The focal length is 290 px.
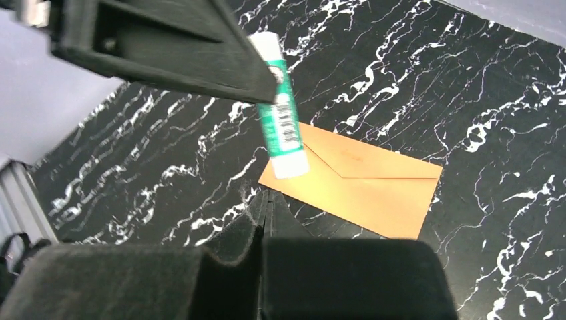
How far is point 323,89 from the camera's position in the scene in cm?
45.5

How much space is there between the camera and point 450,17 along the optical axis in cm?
44.7

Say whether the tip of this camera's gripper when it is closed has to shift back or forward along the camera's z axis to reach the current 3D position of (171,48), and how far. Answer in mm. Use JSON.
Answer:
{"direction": "back", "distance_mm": 22}

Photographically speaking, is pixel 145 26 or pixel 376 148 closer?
pixel 145 26

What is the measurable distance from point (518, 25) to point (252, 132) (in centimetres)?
41.6

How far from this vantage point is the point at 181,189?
451mm

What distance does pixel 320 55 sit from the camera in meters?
0.482

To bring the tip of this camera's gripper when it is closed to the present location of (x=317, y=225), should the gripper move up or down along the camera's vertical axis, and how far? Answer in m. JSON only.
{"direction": "down", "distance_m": 0.063}

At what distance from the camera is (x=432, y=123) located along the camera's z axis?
15.38 inches

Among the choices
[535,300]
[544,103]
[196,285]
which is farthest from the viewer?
[544,103]

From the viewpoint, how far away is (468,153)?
36.4 cm

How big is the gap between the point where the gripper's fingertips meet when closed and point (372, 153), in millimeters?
278

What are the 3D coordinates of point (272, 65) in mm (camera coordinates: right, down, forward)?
(-5, -48, 141)

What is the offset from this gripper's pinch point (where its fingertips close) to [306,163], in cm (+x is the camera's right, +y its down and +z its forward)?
(2.0, -1.7, 0.5)

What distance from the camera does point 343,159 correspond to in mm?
400

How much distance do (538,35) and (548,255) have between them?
11.88 inches

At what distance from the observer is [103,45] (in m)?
0.114

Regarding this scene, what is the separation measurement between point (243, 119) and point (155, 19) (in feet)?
1.161

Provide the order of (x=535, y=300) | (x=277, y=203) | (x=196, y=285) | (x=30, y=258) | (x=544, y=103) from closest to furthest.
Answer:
1. (x=196, y=285)
2. (x=277, y=203)
3. (x=535, y=300)
4. (x=544, y=103)
5. (x=30, y=258)

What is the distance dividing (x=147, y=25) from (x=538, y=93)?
0.462 m

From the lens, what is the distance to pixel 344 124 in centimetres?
42.3

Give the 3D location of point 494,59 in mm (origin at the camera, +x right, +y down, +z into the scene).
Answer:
(297, -147, 403)

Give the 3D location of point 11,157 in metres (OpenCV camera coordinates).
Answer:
(-0.537, -0.010, 0.566)

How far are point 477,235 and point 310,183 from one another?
0.206 m

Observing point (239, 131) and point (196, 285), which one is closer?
point (196, 285)

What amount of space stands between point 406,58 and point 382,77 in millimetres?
49

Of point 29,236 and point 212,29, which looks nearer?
point 212,29
